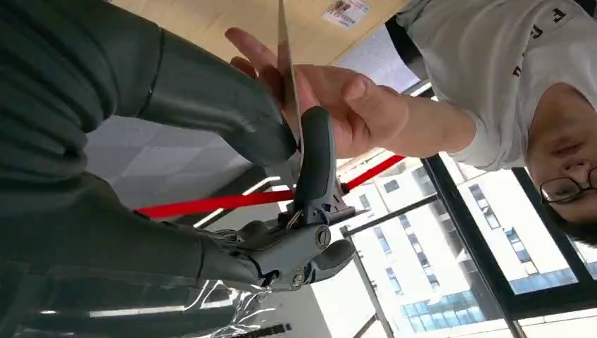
Depth reading at the spot at pixel (x=269, y=41) in cm? Number only.
49.9
Measure the straight-line distance from the spot at pixel (x=154, y=13) to the spot at pixel (x=269, y=41). (in cm) Number only.
18.4
Could you check if the spot at pixel (x=154, y=13) is closer to the camera than 20 cm? (Y/N)
N
